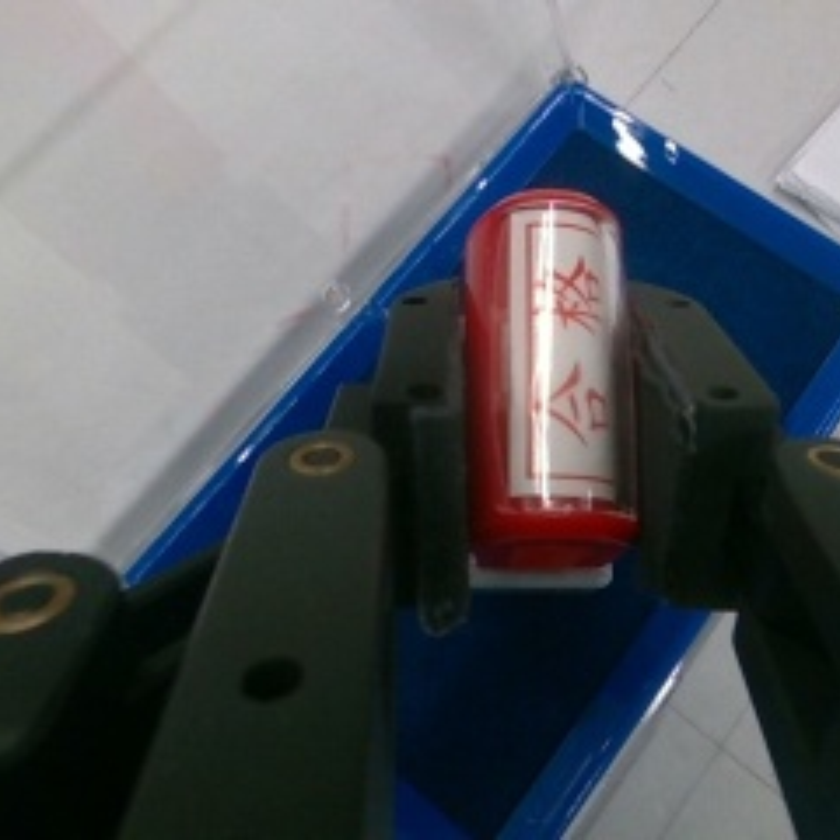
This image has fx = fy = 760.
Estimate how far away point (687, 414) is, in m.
0.083
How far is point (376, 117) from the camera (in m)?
0.172
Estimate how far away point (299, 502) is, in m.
0.072
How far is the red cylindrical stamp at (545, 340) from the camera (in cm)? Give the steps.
True size: about 5.3 cm
Edge pixels: (540, 190), (554, 575)
Size in the image = sqrt((554 - 540)^2 + (575 - 190)^2) = 385 px
Depth = focal length * true size / size in the image = 760 * 5.3 / 385 = 10.5 cm
